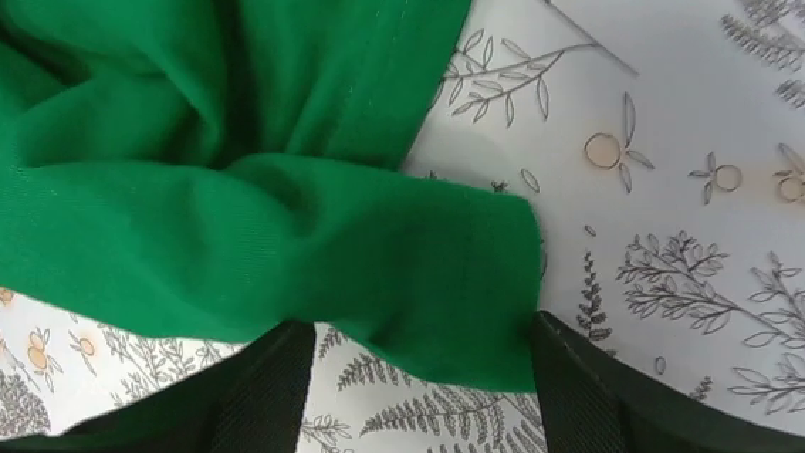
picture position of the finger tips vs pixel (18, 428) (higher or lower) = Higher.
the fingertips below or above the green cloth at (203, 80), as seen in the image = Below.
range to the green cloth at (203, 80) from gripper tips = 8.4 cm.
